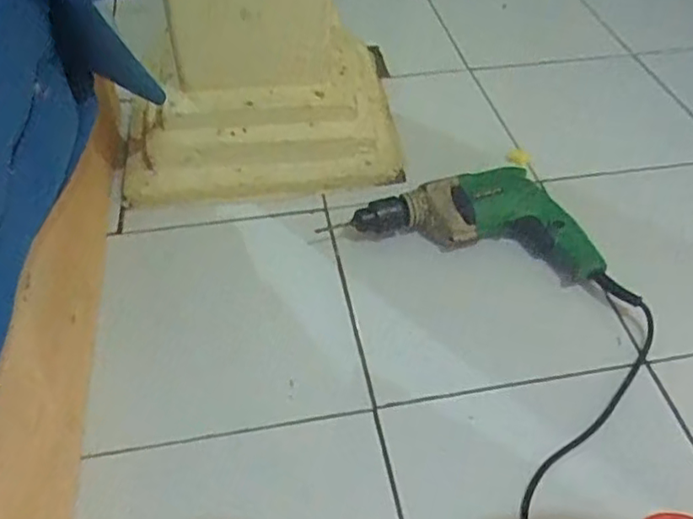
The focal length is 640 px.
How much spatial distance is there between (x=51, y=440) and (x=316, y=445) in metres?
0.238

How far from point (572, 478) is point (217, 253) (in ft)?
1.485

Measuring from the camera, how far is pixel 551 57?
3.166 ft

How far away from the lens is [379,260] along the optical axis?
78.7 cm

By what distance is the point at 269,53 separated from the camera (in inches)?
29.82

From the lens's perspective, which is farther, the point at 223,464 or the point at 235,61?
the point at 235,61

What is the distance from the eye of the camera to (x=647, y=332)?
67.9 cm

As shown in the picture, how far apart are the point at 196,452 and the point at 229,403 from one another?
60mm

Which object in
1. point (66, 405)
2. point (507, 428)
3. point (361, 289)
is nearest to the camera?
point (66, 405)

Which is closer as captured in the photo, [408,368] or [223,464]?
[223,464]

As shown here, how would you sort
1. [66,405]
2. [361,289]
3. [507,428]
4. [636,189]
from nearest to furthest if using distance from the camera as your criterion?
[66,405] < [507,428] < [361,289] < [636,189]

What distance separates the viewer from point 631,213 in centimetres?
92.2

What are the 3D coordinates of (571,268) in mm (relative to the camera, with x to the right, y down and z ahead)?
(262, 10, 745)

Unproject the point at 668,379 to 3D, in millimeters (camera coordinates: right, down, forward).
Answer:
(342, 128, 679)

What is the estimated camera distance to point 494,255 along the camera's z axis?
76.7 centimetres

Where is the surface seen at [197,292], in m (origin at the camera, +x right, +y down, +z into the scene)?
(-0.167, 0.037, 0.716)

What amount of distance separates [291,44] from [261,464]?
0.470 metres

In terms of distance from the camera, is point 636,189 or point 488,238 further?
point 636,189

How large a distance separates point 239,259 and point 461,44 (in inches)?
23.30

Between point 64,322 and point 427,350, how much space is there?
0.368 meters

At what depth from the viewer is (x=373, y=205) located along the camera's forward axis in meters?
0.766

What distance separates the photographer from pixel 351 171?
84.7cm

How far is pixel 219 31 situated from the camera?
761 millimetres
